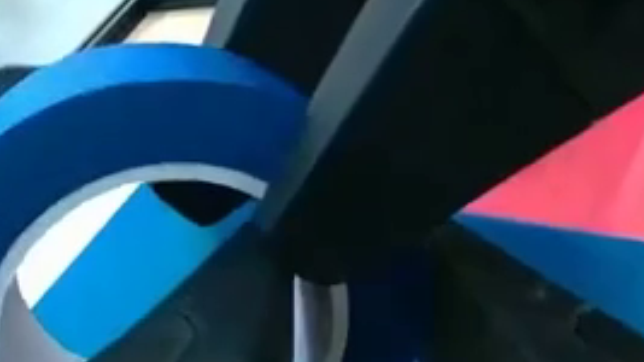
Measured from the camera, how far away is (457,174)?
87 mm

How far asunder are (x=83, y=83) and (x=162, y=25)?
2.047ft

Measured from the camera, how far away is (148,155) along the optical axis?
0.291 feet

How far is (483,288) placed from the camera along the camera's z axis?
8.2 centimetres

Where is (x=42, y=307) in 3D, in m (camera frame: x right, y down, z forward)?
(-0.126, 0.056, 0.350)

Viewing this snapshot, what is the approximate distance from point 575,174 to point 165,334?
368mm

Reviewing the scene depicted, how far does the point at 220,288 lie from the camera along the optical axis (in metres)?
0.08

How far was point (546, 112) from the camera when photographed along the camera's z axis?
0.09 m

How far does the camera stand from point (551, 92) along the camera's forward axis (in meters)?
0.09

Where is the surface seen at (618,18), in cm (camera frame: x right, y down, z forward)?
(3.3, -1.8, 8.7)

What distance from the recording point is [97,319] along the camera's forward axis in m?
0.38

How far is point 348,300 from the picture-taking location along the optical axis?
0.322 ft

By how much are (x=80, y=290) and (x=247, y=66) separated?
298mm

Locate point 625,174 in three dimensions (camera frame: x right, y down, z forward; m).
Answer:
(0.151, -0.004, 0.400)

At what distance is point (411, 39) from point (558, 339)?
0.103 ft

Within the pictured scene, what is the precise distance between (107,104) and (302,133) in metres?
0.02

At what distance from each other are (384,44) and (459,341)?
0.03 meters

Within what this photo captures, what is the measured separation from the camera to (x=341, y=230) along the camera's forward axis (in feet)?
0.28
